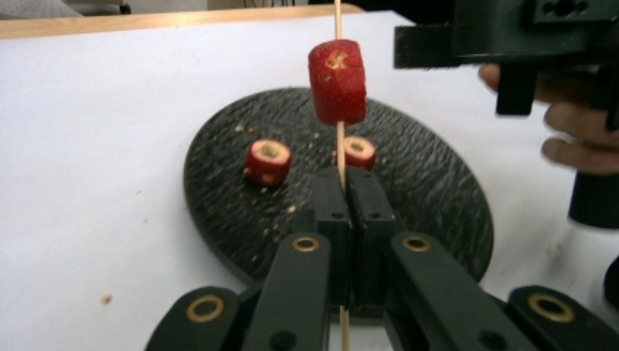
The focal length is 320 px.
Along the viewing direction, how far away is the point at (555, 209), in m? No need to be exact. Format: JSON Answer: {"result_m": 0.27}
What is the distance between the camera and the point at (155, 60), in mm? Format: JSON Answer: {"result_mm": 315}
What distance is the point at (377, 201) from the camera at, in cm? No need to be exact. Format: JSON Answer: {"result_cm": 8}
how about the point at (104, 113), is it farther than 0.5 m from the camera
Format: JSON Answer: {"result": false}
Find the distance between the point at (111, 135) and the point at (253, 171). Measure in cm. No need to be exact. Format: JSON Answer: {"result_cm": 12}
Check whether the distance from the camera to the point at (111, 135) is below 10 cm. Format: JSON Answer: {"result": false}
